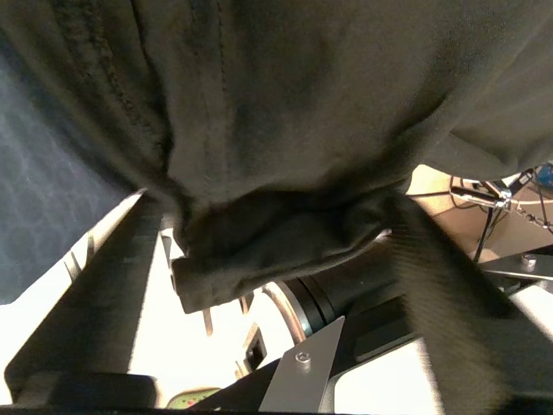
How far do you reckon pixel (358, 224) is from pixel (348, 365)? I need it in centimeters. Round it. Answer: Best guess: 14 cm.
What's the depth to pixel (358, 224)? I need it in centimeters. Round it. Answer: Estimated at 12 cm.
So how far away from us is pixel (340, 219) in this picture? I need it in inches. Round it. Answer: Looks like 5 in.
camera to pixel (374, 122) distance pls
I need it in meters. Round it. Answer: Roughly 0.10 m.
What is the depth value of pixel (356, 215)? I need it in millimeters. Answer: Roughly 123 mm from the viewpoint.
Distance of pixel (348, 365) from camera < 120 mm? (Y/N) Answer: N
